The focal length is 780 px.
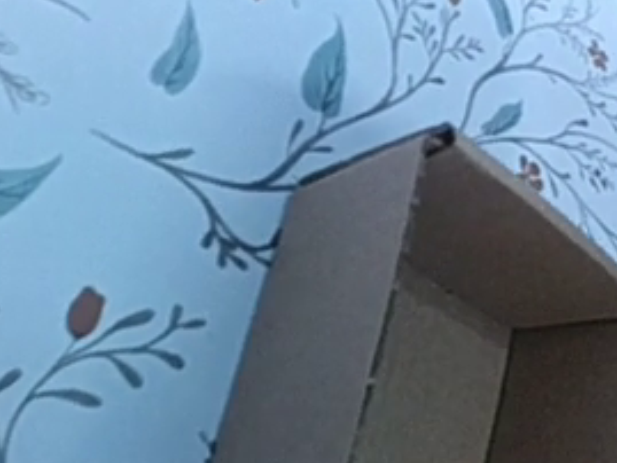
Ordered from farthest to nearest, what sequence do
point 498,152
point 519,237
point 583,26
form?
point 583,26 > point 498,152 > point 519,237

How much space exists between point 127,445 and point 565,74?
0.722ft

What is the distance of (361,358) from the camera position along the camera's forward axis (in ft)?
0.46

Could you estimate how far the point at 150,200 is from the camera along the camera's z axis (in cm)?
17.3

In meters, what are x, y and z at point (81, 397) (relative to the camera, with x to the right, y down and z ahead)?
(-0.047, 0.034, 0.154)

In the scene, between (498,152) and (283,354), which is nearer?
(283,354)

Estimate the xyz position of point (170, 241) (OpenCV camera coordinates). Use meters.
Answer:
(-0.031, 0.002, 0.174)

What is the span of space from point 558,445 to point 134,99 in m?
0.14

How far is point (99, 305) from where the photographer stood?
0.527 ft

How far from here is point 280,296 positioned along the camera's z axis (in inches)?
6.93

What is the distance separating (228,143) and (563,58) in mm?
165

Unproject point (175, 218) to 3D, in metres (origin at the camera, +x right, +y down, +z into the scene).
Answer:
(-0.030, -0.003, 0.176)

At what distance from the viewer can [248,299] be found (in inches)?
7.24

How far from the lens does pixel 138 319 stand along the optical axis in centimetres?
16.6

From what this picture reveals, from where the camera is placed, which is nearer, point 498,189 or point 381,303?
point 381,303

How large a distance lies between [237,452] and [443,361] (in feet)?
0.26

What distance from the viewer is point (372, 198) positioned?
0.522 feet

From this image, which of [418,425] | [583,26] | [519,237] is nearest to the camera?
[519,237]

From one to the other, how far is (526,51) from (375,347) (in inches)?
7.05

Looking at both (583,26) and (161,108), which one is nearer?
(161,108)

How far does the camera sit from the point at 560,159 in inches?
10.94

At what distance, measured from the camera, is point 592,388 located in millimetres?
206
